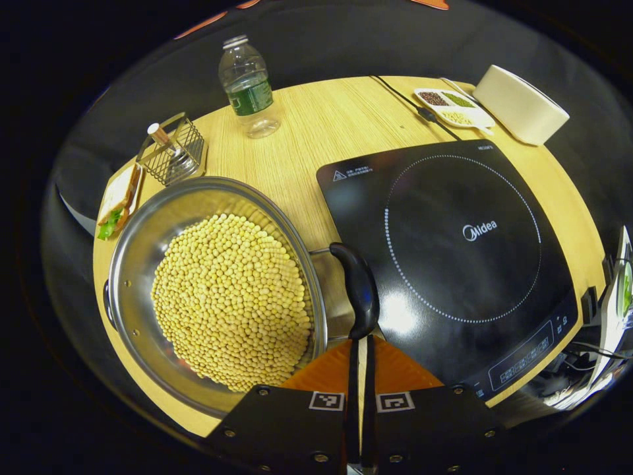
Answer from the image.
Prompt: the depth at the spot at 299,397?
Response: The camera is 2.4 inches from the spot at 299,397.

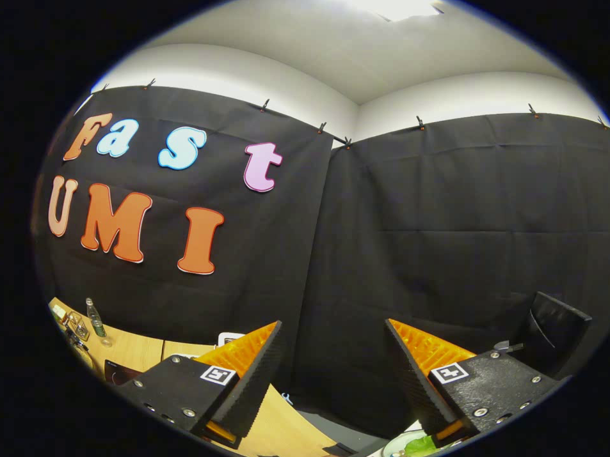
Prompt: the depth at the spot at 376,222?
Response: The camera is 30.9 inches from the spot at 376,222.

